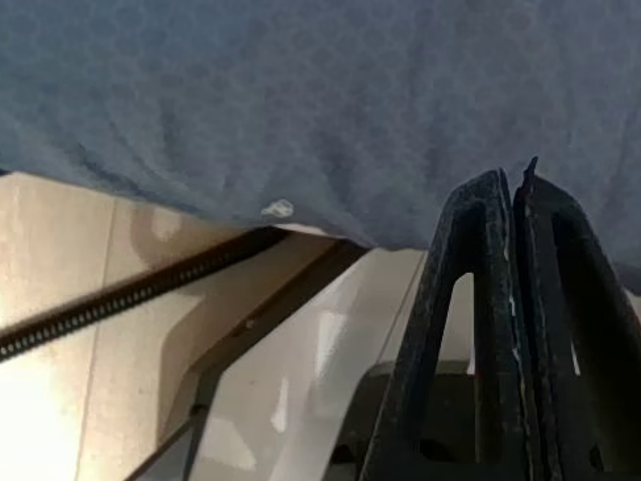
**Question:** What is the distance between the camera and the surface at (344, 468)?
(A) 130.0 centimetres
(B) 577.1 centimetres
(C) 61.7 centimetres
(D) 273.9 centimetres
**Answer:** C

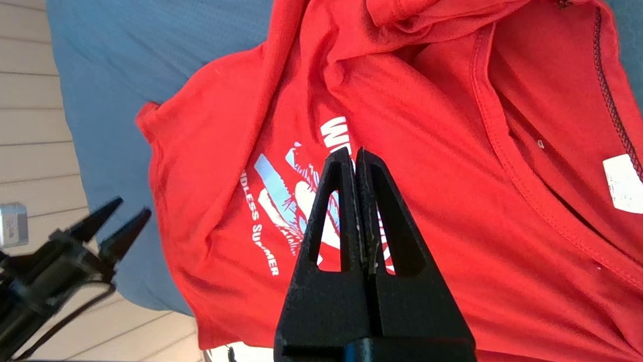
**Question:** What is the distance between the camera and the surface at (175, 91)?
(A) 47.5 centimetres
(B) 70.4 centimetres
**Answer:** A

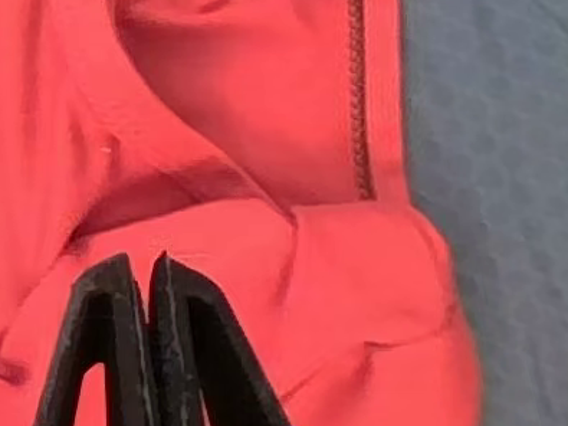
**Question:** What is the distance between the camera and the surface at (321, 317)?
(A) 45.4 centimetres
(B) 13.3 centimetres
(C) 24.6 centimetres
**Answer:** C

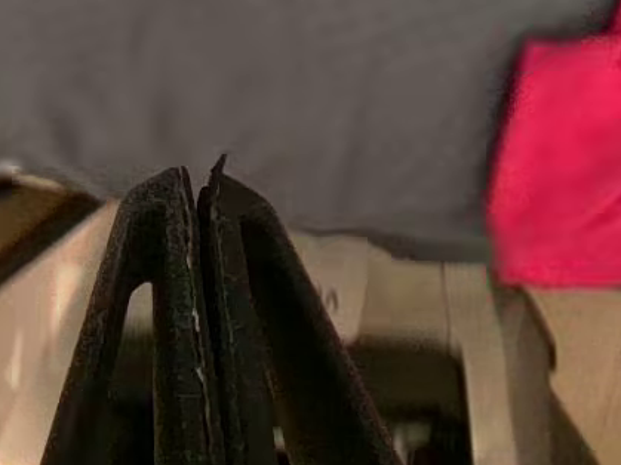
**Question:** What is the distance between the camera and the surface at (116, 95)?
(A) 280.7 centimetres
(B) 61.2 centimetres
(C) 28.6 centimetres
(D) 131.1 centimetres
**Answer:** C

